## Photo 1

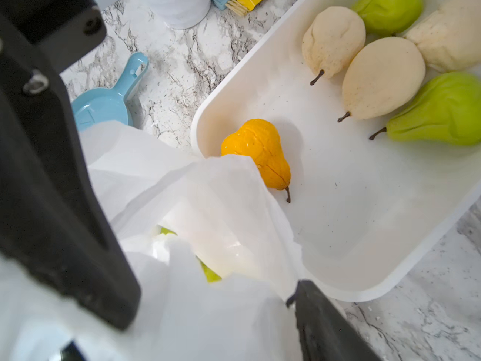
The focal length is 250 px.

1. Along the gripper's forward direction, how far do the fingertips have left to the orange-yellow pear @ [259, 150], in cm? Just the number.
18.5
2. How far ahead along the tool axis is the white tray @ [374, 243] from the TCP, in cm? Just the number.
14.5
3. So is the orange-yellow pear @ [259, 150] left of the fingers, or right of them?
right
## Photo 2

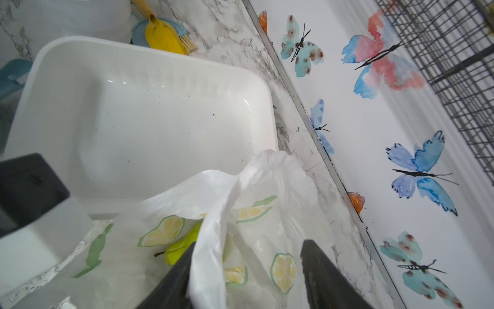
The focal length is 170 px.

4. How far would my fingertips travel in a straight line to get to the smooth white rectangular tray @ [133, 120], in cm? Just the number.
31.9
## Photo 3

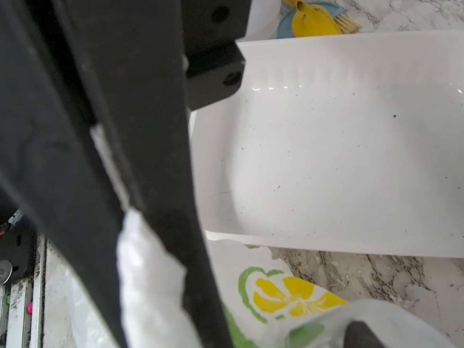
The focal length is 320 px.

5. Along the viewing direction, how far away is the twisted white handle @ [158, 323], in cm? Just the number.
5.6
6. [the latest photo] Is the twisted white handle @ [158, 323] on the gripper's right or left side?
left
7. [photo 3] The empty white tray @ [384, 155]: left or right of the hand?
right
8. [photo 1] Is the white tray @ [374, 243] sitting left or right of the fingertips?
right
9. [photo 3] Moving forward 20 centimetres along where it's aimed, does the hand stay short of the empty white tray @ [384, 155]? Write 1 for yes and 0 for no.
1
